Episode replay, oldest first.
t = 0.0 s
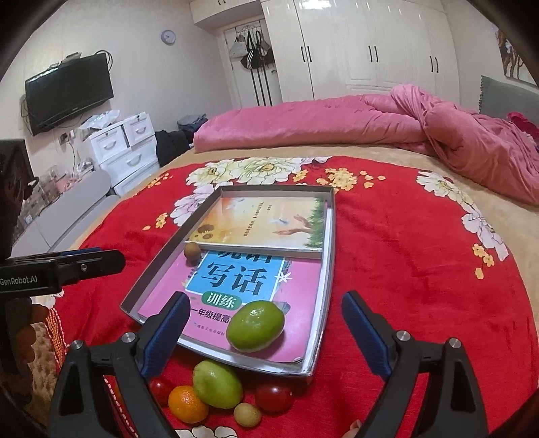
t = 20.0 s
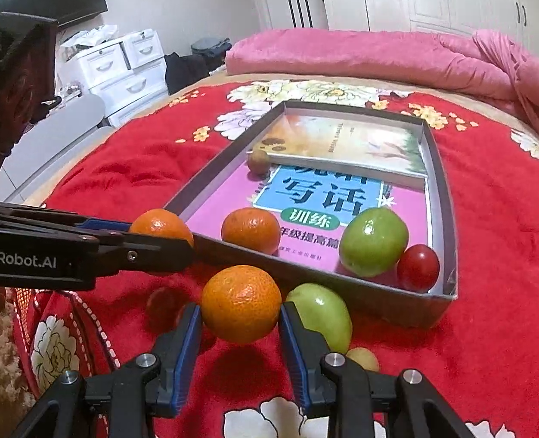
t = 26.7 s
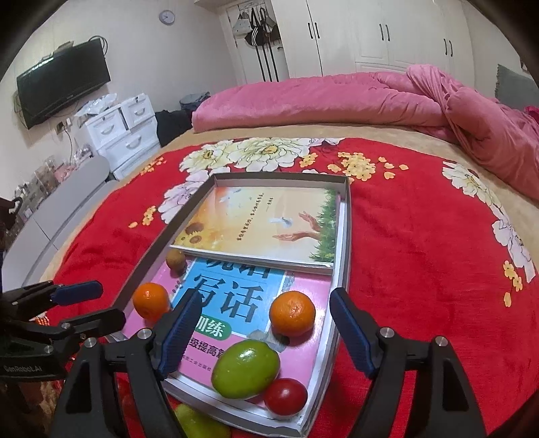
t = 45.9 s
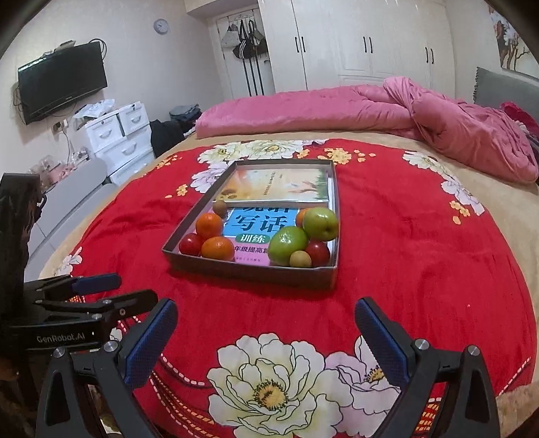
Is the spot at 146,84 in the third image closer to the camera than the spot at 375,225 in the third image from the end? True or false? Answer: False
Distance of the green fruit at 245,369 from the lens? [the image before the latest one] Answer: About 4.6 inches
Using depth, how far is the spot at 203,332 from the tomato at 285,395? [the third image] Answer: About 4.0 inches
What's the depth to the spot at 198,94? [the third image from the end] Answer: About 22.8 inches
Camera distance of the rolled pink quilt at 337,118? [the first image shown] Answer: About 23.6 inches
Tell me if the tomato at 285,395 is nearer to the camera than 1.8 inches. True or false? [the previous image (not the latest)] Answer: False
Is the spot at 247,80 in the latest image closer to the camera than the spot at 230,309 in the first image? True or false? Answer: False
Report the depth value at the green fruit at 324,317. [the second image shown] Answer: About 5.1 inches
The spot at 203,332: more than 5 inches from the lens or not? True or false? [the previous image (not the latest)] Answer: True
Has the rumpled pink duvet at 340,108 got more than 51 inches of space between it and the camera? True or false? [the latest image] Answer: False
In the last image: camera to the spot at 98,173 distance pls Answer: About 39.3 inches
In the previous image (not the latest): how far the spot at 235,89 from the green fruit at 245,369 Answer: About 36.0 inches
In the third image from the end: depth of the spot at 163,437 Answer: About 4.2 inches
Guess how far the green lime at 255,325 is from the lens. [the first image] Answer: About 6.3 inches
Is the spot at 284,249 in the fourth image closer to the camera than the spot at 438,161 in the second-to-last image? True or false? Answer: True
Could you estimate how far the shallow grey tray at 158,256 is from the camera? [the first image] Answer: About 10.2 inches
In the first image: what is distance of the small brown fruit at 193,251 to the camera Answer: About 10.7 inches
